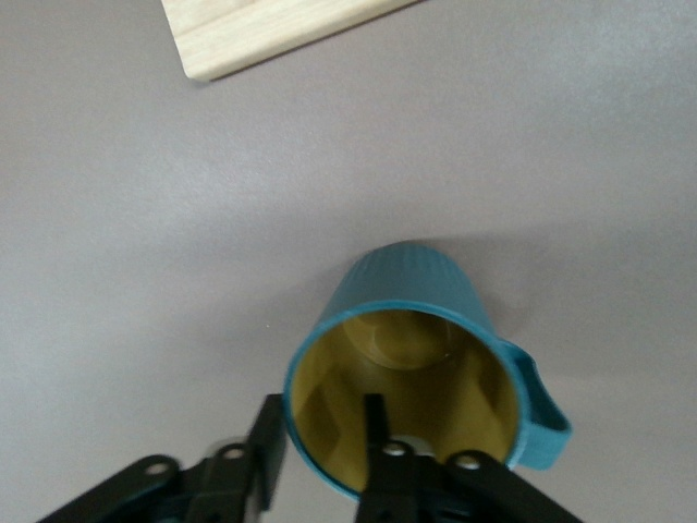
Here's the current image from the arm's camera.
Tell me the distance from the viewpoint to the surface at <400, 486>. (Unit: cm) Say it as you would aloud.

Ten centimetres

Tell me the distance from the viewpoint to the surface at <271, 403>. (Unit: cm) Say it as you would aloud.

Fifteen centimetres

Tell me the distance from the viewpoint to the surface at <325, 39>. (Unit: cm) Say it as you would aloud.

Twenty-one centimetres

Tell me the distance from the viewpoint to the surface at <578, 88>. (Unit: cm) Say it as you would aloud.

Nineteen centimetres

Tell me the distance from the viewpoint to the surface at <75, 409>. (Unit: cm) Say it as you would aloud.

Thirty-three centimetres

